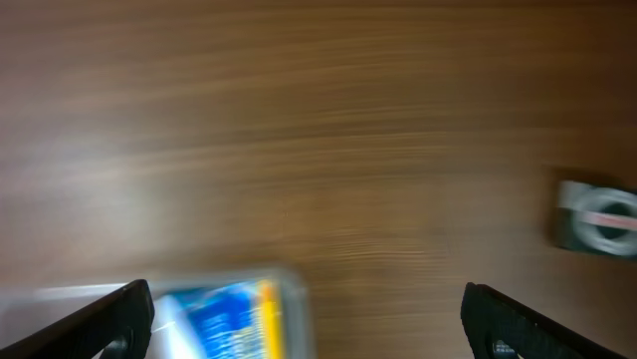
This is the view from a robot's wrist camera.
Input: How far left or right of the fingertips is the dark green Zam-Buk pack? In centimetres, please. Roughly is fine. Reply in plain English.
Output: Probably 25 centimetres right.
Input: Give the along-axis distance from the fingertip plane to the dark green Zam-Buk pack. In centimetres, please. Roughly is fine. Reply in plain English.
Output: 18 centimetres along the approach axis.
